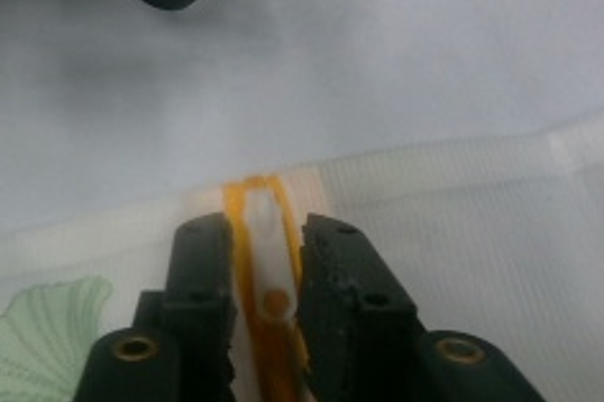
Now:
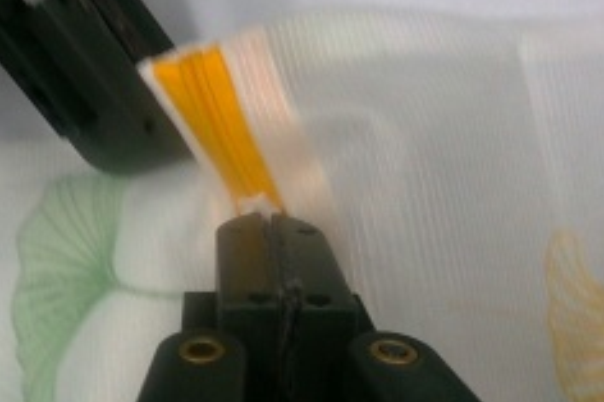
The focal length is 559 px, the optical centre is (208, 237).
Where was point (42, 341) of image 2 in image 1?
out of view
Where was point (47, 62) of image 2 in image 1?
moved
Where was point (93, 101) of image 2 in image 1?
moved
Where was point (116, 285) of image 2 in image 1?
hidden
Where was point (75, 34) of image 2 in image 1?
moved
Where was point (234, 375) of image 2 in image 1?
on the gripper
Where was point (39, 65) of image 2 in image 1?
moved
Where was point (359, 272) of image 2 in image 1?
hidden
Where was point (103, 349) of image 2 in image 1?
out of view
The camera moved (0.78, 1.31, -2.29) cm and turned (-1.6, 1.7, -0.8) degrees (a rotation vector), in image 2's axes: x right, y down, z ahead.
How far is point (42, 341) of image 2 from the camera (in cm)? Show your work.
Match in image 1: out of view, so can't triangulate
Depth by eye ≈ 10.9 cm
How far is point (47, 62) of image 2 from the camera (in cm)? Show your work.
Match in image 1: it moved, so can't triangulate
Depth by eye ≈ 11.3 cm
